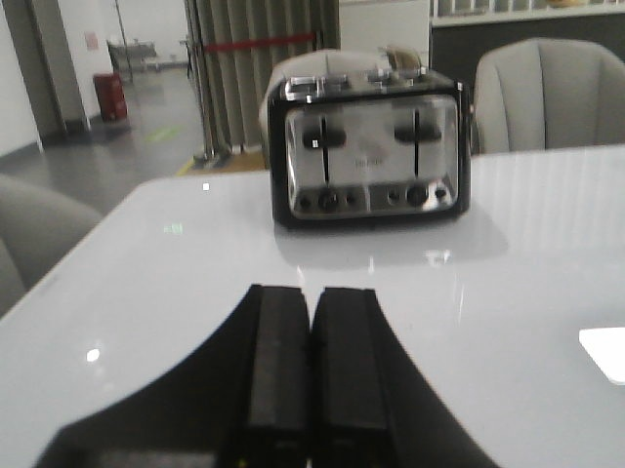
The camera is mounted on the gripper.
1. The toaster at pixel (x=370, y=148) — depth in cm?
60.7cm
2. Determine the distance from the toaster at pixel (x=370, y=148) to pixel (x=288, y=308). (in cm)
51.8cm
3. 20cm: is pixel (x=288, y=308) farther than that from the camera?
No
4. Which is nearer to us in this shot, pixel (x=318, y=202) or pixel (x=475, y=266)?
Pixel (x=475, y=266)
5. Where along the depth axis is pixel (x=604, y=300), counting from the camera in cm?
45.4cm
